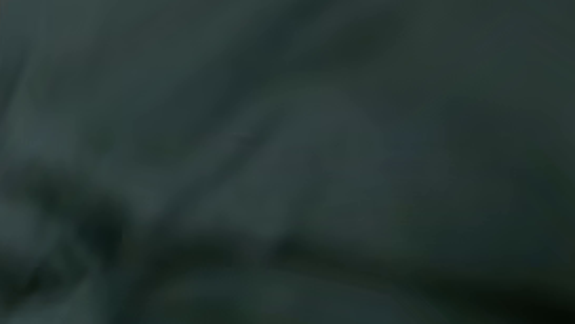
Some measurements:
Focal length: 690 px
depth of pixel (424, 264)
Give it in millimeters. Answer in a sentence.

Relative to the camera, pixel (424, 264) sits at a depth of 247mm.

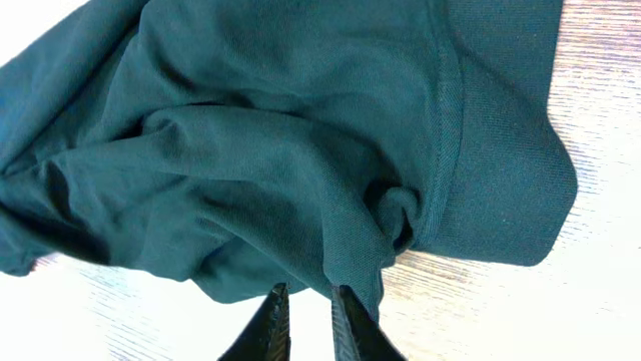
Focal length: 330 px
depth of pixel (254, 16)
Give it in millimeters. Answer in a sentence.

Relative to the camera, pixel (254, 16) sits at a depth of 191mm.

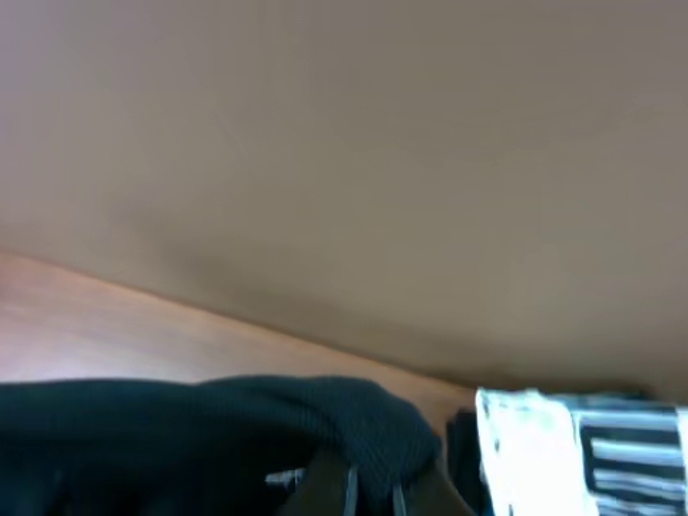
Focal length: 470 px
depth of pixel (611, 445)
Give it in millimeters. Answer in a sentence.

Relative to the camera, pixel (611, 445) sits at a depth of 407mm.

